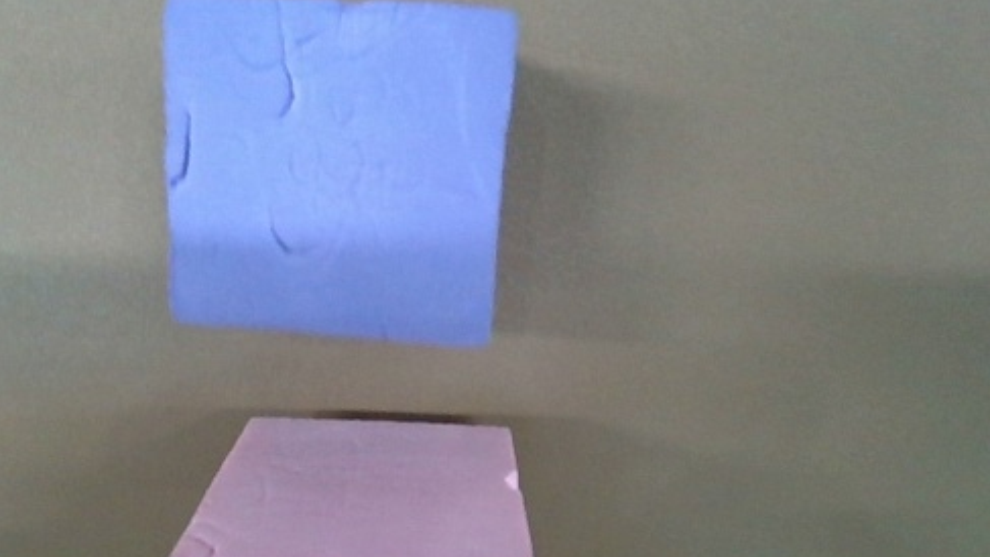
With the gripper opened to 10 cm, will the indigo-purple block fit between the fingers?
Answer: Yes.
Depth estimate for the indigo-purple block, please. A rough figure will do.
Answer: Approximately 14 cm.
